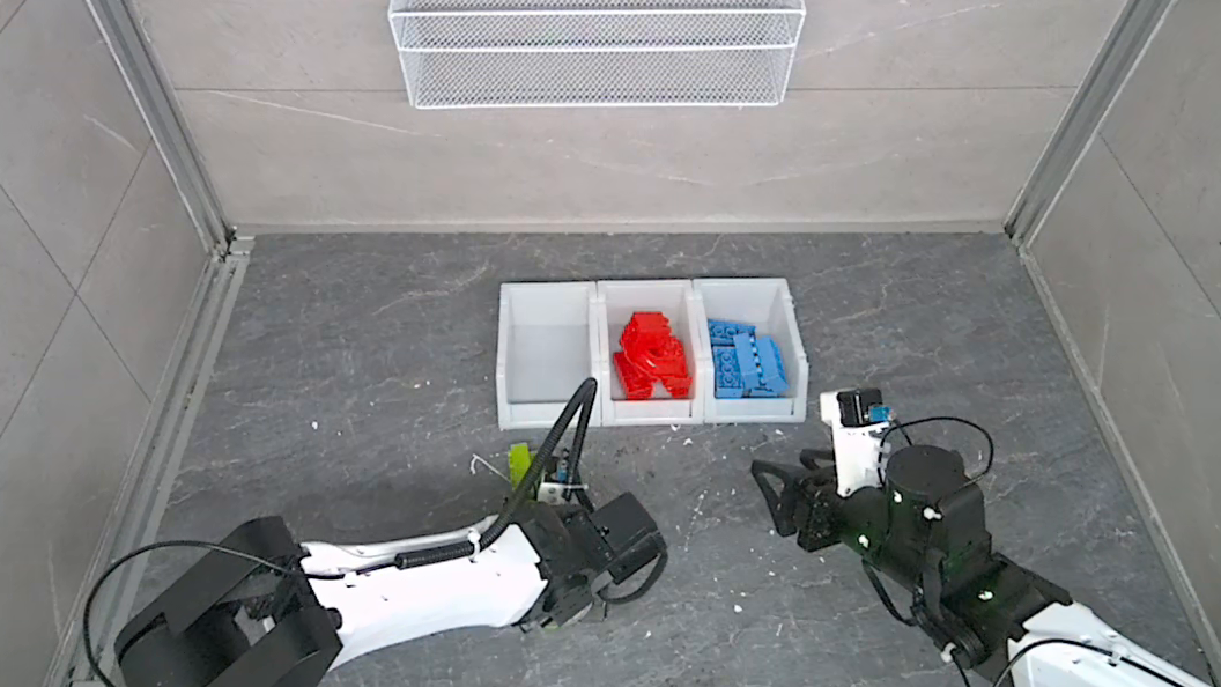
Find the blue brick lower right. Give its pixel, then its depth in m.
(749, 364), 1.013 m
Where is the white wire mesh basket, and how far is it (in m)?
(711, 38), 0.903 m
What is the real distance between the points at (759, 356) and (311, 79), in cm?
66.2
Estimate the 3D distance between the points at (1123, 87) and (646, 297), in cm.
65.1
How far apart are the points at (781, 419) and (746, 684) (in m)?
0.308
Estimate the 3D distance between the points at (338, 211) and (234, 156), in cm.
15.9
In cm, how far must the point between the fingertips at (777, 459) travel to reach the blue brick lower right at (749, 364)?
18.9
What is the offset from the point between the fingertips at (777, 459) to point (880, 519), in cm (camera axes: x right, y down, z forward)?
5.7, 2.7, -12.9
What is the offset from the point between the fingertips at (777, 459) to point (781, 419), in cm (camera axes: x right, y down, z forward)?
4.5, -1.6, 17.4
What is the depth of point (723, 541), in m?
0.932
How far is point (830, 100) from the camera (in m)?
1.092
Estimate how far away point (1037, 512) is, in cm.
96.2
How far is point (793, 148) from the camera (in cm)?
117.2
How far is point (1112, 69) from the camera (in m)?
1.039
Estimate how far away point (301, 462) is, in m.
0.995
